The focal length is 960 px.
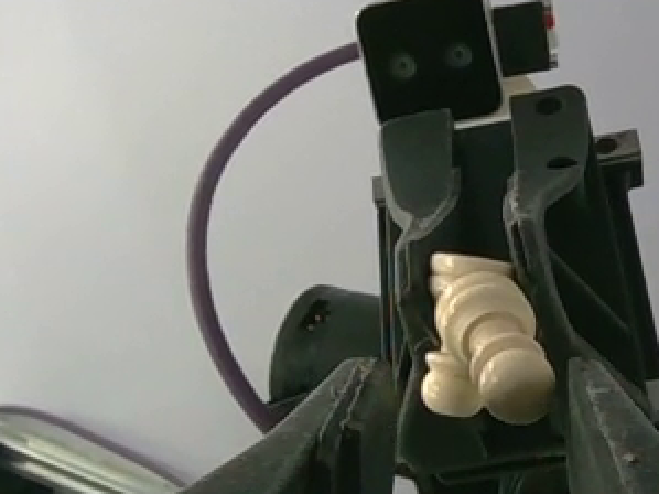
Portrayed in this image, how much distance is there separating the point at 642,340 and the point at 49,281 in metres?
0.770

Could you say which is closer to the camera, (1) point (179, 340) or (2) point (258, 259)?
(2) point (258, 259)

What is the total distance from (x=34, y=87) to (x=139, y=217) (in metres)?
0.140

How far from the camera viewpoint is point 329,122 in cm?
75.1

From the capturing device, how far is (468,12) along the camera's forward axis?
294 millimetres

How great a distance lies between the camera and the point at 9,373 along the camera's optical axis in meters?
0.997

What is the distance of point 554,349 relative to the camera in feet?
0.582

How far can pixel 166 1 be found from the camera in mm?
791

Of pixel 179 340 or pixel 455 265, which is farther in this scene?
pixel 179 340

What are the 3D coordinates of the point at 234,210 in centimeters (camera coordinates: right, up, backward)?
(-7.4, 3.0, -81.4)

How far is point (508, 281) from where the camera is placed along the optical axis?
0.522 ft

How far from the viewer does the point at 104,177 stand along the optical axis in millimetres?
873

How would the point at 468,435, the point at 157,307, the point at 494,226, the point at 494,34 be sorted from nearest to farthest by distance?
the point at 468,435 → the point at 494,226 → the point at 494,34 → the point at 157,307

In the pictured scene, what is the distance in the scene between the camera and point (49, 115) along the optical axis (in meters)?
0.874

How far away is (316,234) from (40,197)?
0.271 m

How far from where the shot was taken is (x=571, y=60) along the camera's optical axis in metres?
0.669

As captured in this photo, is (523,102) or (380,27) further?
(380,27)

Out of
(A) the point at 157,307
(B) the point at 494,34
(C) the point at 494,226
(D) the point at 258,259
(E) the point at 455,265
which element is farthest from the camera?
(A) the point at 157,307

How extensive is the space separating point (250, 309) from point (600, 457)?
0.749 m

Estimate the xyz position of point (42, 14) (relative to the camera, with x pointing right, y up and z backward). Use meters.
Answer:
(-0.229, 0.191, -0.842)

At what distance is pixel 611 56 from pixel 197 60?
332 mm

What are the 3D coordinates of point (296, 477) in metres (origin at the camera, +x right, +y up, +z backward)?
(-0.003, -0.023, -0.096)

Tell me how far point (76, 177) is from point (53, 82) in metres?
0.082
